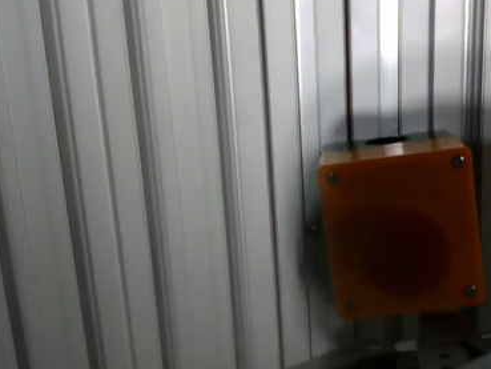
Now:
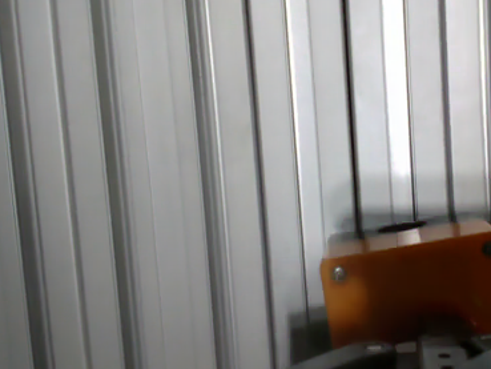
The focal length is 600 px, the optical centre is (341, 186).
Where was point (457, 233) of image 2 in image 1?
[433, 148]
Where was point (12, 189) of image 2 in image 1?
[56, 98]
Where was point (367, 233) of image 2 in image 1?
[357, 144]
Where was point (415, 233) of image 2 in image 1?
[399, 146]
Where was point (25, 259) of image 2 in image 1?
[69, 158]
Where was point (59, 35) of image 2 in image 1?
out of view
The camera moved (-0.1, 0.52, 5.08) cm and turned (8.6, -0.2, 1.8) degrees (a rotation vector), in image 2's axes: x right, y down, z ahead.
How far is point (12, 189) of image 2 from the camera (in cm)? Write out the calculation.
In image 1: (56, 98)
Lens distortion: small
With the camera's turn undone = (56, 98) rotated by (-8.6, 0.2, -1.8) degrees = (60, 198)
Parallax in x = 60 - 12 = 48 px
Pixels from centre = 60 - 341 = -281 px
Depth = (focal length × move right - pixels from centre × move ahead) / parallax = (600 × (-0.1) - (-281) × 5.08) / 48 = (-60 - (-1427.48)) / 48 = 1367.48 / 48 = 28.5 cm
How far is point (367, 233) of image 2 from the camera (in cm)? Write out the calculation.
In image 1: (357, 144)
Lens distortion: small
With the camera's turn undone = (357, 144) rotated by (-8.6, 0.2, -1.8) degrees = (359, 234)
Parallax in x = 359 - 367 = -8 px, too small to triangulate
Estimated depth ≈ 26.9 cm
